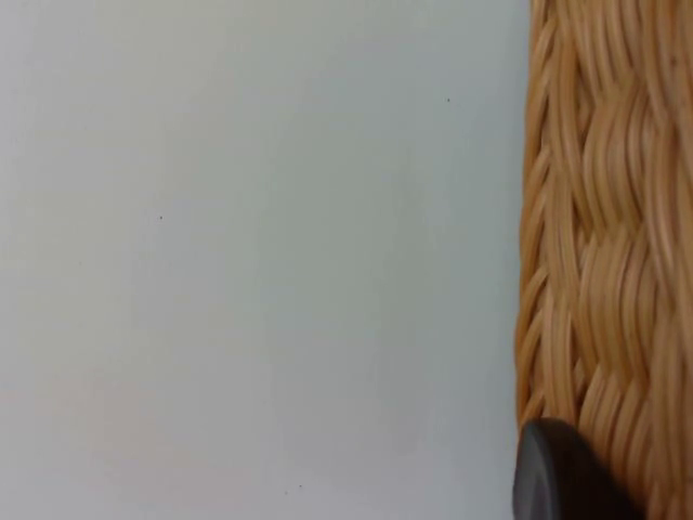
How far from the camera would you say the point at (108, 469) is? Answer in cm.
Around 20.7 cm.
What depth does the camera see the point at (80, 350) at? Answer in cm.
Around 20.6 cm.
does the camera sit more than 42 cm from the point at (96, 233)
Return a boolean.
False
